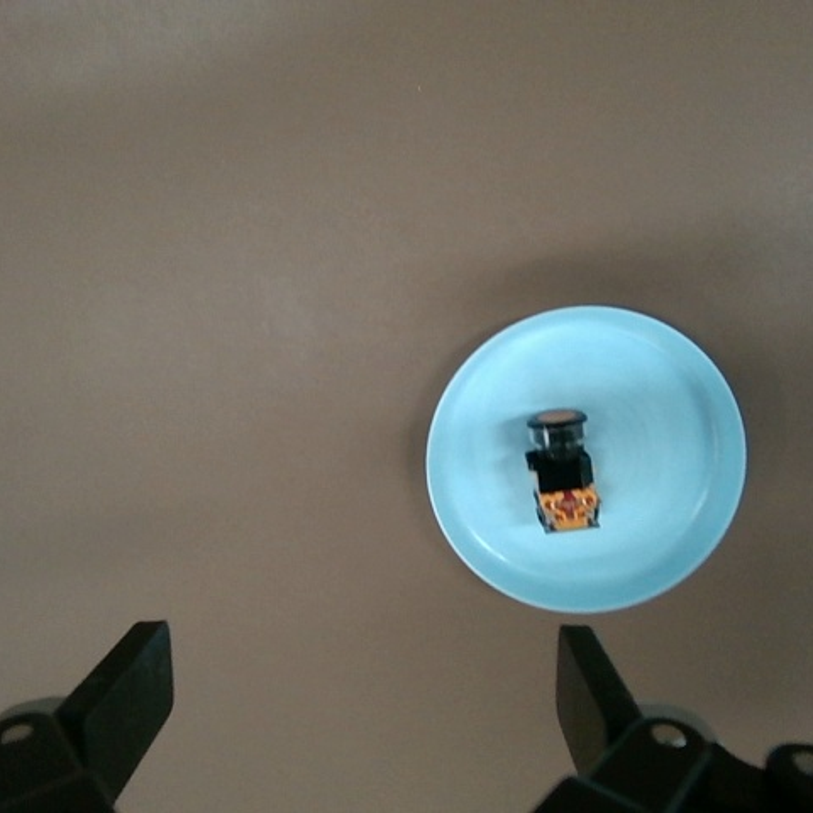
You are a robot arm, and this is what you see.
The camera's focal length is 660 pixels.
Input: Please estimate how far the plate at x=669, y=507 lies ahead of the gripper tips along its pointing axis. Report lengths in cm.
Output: about 23.5 cm
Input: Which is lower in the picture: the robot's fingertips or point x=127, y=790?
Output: point x=127, y=790
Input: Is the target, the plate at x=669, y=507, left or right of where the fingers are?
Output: right
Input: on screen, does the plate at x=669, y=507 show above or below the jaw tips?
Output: above
